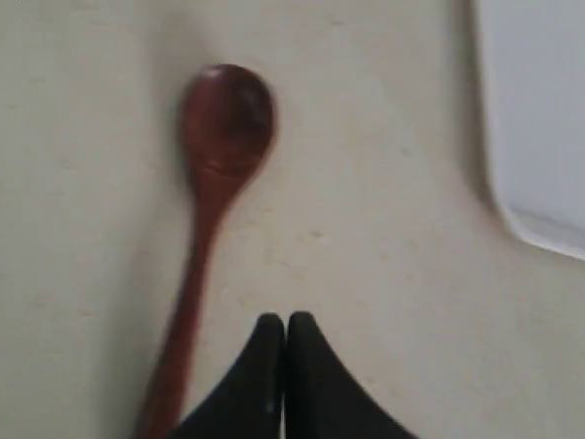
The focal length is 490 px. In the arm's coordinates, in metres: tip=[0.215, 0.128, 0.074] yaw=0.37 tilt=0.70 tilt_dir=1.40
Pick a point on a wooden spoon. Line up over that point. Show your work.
Wooden spoon: pixel (226, 111)
Where the gripper would land: (197, 340)
Gap right in the picture ≈ 0.006 m
Gap up in the picture ≈ 0.098 m
Picture right, in the arm's axes = (cos(yaw), sin(yaw)) = (cos(0.37), sin(0.37)) = (0.932, 0.362)
Picture up, in the arm's axes = (-sin(yaw), cos(yaw)) = (-0.362, 0.932)
Move = gap right × picture right + gap up × picture up = 0.006 × (0.932, 0.362) + 0.098 × (-0.362, 0.932) = (-0.030, 0.094) m
Goal = tip + move = (0.215, 0.128) + (-0.030, 0.094) = (0.185, 0.222) m
Length of the move = √((-0.030)² + 0.094²) = 0.099 m
Lined up to begin with (within 0.02 m)? 0.099 ≥ 0.02, so no
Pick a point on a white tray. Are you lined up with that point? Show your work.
White tray: pixel (544, 49)
Where the gripper would land: (197, 340)
Gap right in the picture ≈ 0.247 m
Gap up in the picture ≈ 0.206 m
Picture right, in the arm's axes = (cos(yaw), sin(yaw)) = (cos(0.37), sin(0.37)) = (0.932, 0.362)
Picture up, in the arm's axes = (-sin(yaw), cos(yaw)) = (-0.362, 0.932)
Move = gap right × picture right + gap up × picture up = 0.247 × (0.932, 0.362) + 0.206 × (-0.362, 0.932) = (0.156, 0.281) m
Goal = tip + move = (0.215, 0.128) + (0.156, 0.281) = (0.371, 0.409) m
Length of the move = √(0.156² + 0.281²) = 0.321 m
Lined up (within 0.02 m)? 0.321 ≥ 0.02, so no
